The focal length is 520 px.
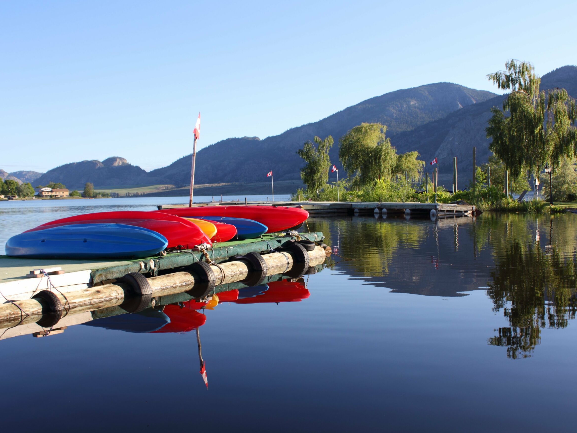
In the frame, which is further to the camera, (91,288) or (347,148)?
(347,148)

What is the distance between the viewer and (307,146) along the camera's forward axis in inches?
2187

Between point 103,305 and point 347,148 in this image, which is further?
point 347,148

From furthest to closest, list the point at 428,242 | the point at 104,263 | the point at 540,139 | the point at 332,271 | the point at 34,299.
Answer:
the point at 540,139 → the point at 428,242 → the point at 332,271 → the point at 104,263 → the point at 34,299

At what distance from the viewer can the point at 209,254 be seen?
1294 cm

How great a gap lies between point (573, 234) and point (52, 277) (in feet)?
66.1

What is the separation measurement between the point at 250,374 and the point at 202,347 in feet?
4.51

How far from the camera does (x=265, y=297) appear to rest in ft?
34.4

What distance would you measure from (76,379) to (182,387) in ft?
4.25

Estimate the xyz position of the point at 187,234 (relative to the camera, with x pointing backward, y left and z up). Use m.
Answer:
(-12.96, 2.54, -0.45)

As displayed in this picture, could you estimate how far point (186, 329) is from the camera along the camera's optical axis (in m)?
7.93

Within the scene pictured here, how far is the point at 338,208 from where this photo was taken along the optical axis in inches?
1691

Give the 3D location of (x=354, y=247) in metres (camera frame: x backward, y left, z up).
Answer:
(-19.36, -2.46, -1.16)

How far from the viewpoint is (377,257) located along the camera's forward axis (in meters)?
16.1

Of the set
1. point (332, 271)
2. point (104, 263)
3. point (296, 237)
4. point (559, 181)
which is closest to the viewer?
point (104, 263)

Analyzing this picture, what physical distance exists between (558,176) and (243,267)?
44.4 meters

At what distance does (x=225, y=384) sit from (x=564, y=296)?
7217mm

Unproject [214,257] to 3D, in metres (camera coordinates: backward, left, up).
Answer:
(-13.06, 1.87, -1.02)

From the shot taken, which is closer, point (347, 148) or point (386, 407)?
point (386, 407)

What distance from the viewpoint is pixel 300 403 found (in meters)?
4.97

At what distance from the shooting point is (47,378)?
5826 mm

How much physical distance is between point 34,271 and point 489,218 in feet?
96.4

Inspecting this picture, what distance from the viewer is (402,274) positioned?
498 inches
